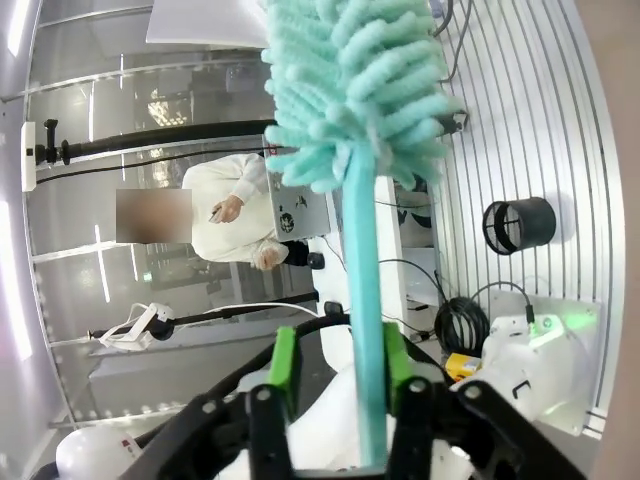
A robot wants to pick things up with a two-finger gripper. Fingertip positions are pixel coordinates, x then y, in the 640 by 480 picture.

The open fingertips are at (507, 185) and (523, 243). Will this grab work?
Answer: No

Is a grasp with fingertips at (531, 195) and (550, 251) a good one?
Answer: No

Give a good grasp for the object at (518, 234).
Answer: [[511, 197], [521, 255]]

